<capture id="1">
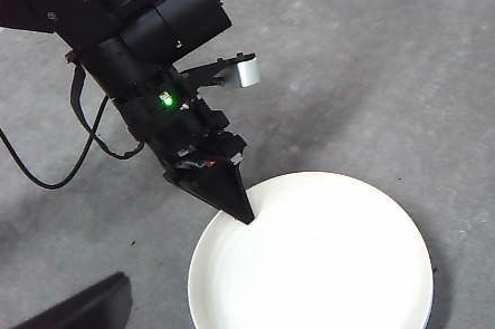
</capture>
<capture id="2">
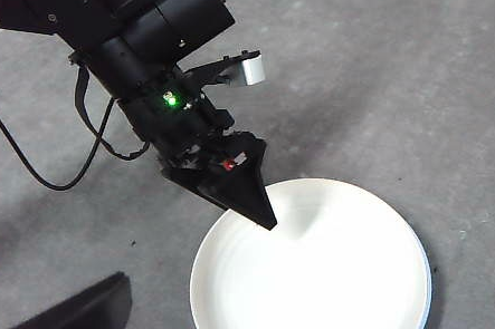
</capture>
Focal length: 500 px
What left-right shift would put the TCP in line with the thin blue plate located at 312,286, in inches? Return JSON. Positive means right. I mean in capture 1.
{"right_in": -0.1}
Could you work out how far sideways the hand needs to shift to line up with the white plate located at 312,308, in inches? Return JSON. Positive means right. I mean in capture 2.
{"right_in": -0.1}
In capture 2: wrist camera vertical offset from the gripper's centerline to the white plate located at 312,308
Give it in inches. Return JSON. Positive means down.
{"down_in": 8.0}
